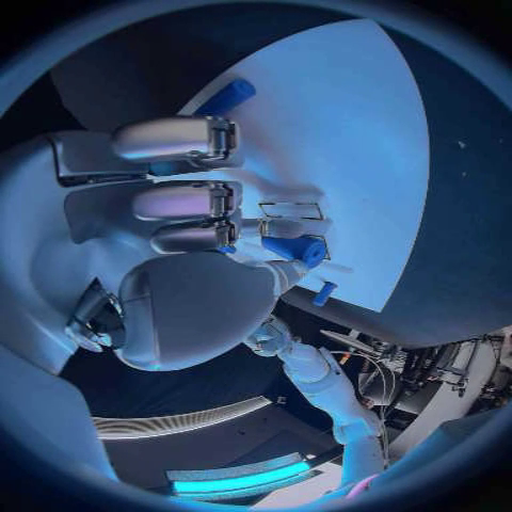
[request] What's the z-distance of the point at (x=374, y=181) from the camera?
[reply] 3.2 inches
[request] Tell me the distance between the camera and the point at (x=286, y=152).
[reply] 3.7 inches
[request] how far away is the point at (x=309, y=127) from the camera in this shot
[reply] 2.8 inches
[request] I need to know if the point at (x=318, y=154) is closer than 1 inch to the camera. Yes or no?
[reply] No
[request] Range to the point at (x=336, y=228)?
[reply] 5.4 inches
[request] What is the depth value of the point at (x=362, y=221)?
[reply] 4.5 inches
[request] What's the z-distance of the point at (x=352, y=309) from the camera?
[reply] 13.0 inches
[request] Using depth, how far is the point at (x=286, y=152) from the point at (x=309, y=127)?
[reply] 1.0 inches
